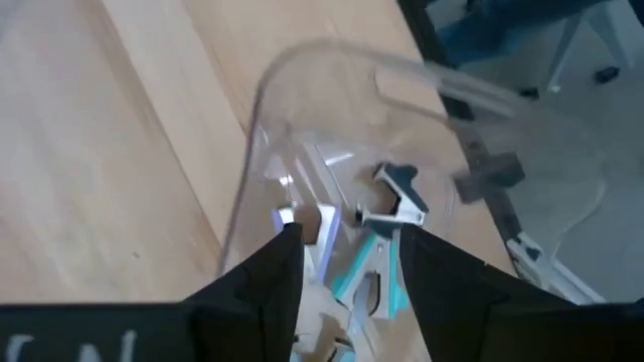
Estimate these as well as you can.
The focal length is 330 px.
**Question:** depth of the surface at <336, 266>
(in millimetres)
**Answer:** 233

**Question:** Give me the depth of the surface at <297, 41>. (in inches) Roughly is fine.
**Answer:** 9

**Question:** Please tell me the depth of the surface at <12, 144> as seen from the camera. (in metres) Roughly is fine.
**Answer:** 0.20

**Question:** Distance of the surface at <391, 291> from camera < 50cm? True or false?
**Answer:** true

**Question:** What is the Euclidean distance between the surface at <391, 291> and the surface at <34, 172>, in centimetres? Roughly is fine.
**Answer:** 24

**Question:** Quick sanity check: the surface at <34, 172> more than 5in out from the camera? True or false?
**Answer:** true

